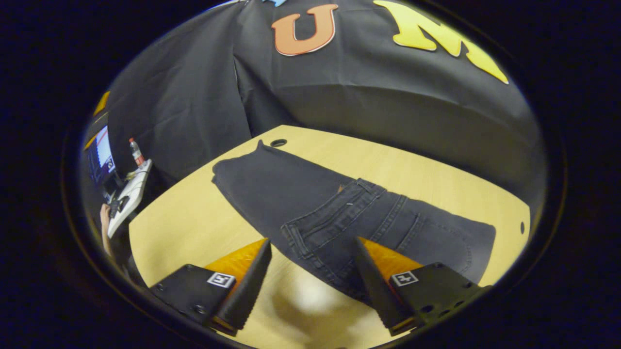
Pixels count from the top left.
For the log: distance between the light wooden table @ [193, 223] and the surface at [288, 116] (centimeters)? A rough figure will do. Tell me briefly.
From the light wooden table @ [193, 223] to the surface at [288, 116] it is 54 cm.
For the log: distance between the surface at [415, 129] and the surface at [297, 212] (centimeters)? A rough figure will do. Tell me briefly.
From the surface at [415, 129] to the surface at [297, 212] it is 39 cm.
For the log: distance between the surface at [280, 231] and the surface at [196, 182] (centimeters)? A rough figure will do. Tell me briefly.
From the surface at [280, 231] to the surface at [196, 182] it is 35 cm.
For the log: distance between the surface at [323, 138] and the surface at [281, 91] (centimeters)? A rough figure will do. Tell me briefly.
From the surface at [323, 138] to the surface at [281, 91] it is 28 cm.
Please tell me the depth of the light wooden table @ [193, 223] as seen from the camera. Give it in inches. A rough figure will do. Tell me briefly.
The light wooden table @ [193, 223] is at a depth of 10 in.
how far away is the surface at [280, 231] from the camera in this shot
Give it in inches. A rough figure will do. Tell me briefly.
In camera coordinates, the surface at [280, 231] has a depth of 9 in.
